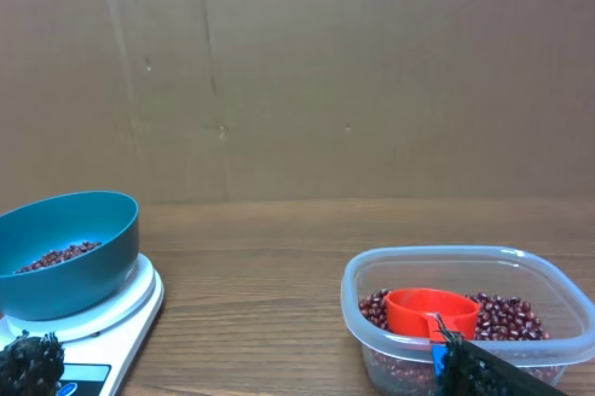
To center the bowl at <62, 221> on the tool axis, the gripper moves 22.3 centimeters to the left and 12.2 centimeters down.
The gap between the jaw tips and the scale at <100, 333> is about 29.7 centimeters.
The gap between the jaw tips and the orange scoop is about 21.3 centimeters.
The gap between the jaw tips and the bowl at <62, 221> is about 41.9 centimeters.
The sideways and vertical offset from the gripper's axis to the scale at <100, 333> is 13.8 centimeters to the left and 17.0 centimeters down.
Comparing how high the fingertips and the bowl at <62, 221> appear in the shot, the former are lower.
